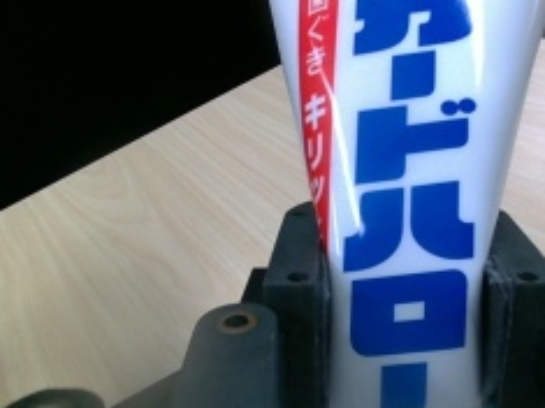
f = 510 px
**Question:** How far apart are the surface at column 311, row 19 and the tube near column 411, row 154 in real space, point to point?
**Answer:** 0.025 metres

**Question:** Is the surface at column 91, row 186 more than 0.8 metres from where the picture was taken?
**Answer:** no

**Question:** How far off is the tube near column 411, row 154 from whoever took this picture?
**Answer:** 0.076 metres

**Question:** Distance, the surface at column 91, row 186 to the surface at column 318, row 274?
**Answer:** 0.363 metres

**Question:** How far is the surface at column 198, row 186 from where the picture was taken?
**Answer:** 0.370 metres

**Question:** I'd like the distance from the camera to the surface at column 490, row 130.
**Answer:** 0.074 metres

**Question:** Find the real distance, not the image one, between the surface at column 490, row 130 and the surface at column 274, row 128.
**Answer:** 0.334 metres

